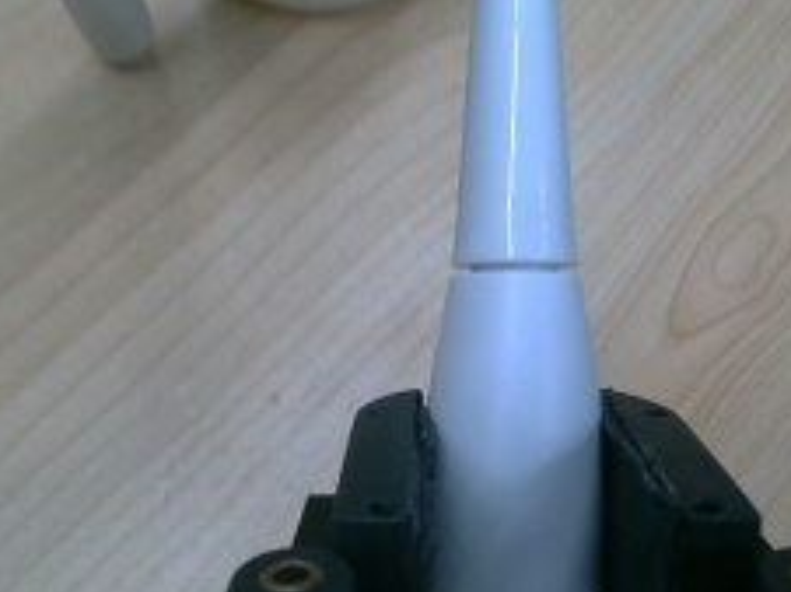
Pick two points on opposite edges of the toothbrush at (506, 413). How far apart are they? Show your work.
Actual span ≈ 2.1 cm
Edges: (432, 413), (596, 413)
Span in pixels = 596 − 432 = 164 px
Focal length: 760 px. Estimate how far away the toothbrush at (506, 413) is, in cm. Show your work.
Distance from the camera = focal length × actual span / span in pixels = 760 × 2.1 / 164 = 9.7 cm
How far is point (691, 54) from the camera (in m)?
0.22
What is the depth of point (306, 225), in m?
0.19
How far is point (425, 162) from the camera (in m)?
0.20
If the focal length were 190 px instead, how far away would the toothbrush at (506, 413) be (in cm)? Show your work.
Distance from the camera = focal length × actual span / span in pixels = 190 × 2.1 / 164 = 2.4 cm
